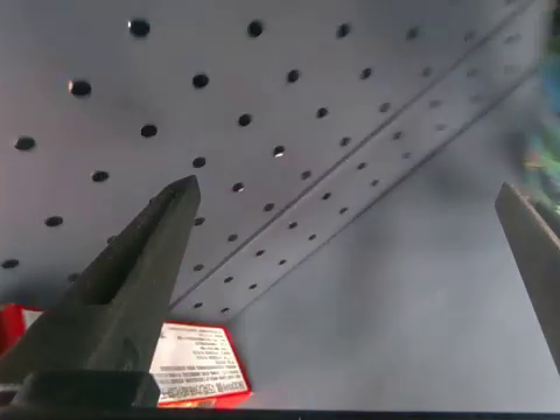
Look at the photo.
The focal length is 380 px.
When the spot at pixel (x=27, y=280) and the spot at pixel (x=247, y=64) are compared by distance to the camera, the closer is the spot at pixel (x=247, y=64).
Measured from the camera, the spot at pixel (x=383, y=100) is 178 mm away.
When the spot at pixel (x=446, y=321) and the spot at pixel (x=230, y=43) are compared by camera distance, the farther is the spot at pixel (x=446, y=321).
The offset in depth of the spot at pixel (x=258, y=198) relative to the spot at pixel (x=47, y=147) is 63 mm.
The actual distance between the spot at pixel (x=47, y=147) and the spot at pixel (x=383, y=100) is close to 136 mm.
